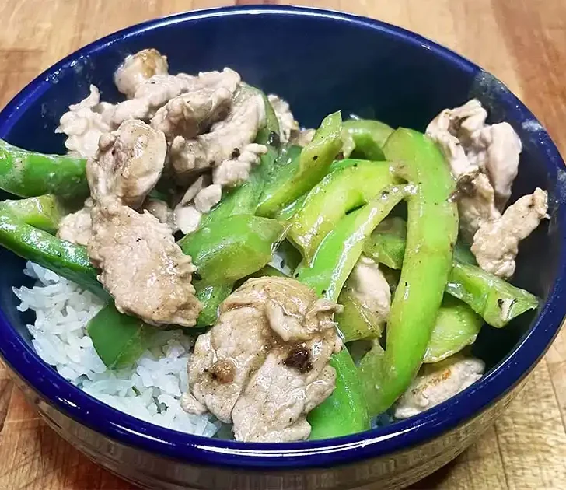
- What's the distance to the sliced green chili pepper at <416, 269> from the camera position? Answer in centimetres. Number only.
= 30.7
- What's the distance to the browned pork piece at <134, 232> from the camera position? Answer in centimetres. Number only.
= 29.4
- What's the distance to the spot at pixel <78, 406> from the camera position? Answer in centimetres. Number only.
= 26.8
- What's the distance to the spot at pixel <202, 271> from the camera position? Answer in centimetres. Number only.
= 29.9
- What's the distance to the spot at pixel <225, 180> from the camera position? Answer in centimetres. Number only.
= 31.6
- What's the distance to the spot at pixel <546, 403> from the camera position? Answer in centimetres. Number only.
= 33.9
